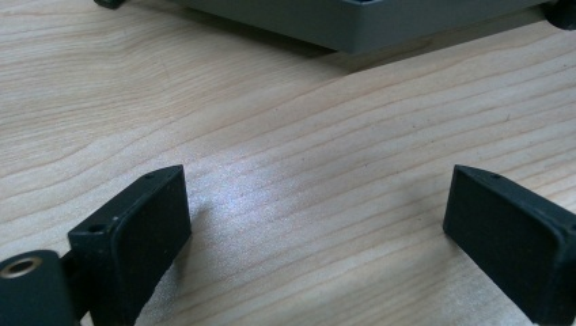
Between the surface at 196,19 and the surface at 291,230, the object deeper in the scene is the surface at 196,19.
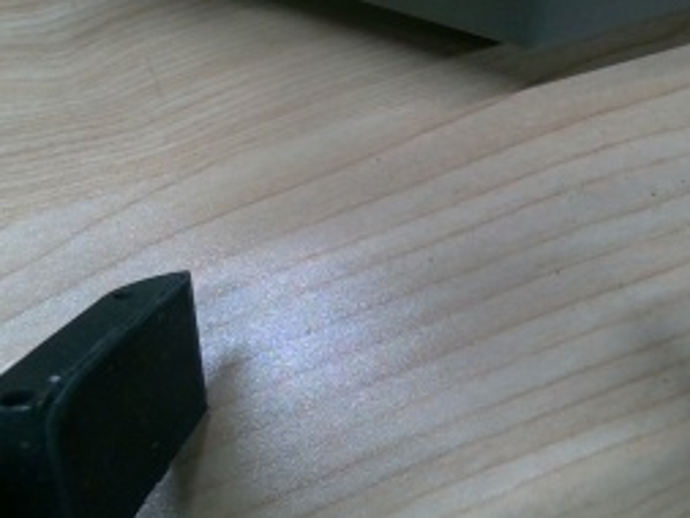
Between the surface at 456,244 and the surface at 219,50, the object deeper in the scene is the surface at 219,50.
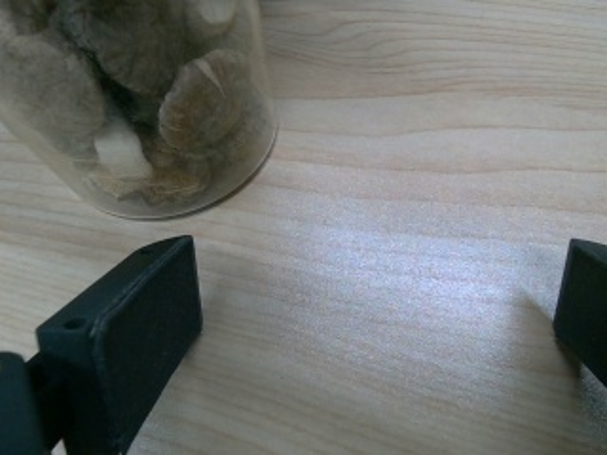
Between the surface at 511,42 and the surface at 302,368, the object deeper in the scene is the surface at 511,42.
